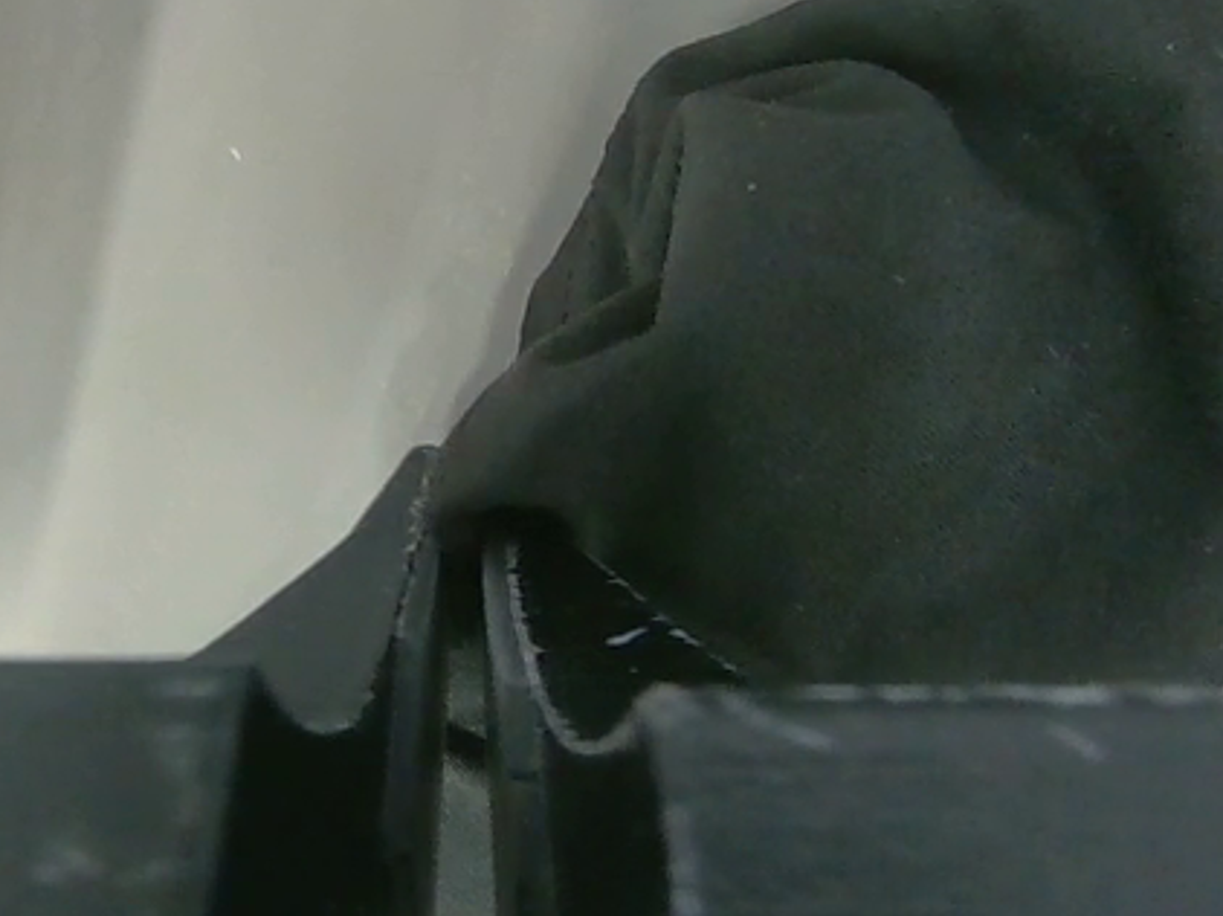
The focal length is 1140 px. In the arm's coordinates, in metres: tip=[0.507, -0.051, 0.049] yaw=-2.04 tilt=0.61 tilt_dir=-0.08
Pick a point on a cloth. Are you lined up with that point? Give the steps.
Cloth: at (899, 381)
Going straight down, the gripper lands at: (507, 401)
Offset right in the picture ~ 0.052 m
Offset up in the picture ~ 0.016 m
Picture right, in the arm's axes = (cos(yaw), sin(yaw)) = (cos(-2.04), sin(-2.04)) = (-0.452, -0.892)
Picture up, in the arm's axes = (-sin(yaw), cos(yaw)) = (0.892, -0.452)
Move = offset right * picture right + offset up * picture up = 0.052 * (-0.452, -0.892) + 0.016 * (0.892, -0.452) = (-0.009, -0.054) m
Target = tip + move = (0.507, -0.051) + (-0.009, -0.054) = (0.498, -0.105) m
Length of the move = sqrt((-0.009)**2 + (-0.054)**2) = 0.055 m
Lined up (within 0.02 m)? 0.055 >= 0.02, so no
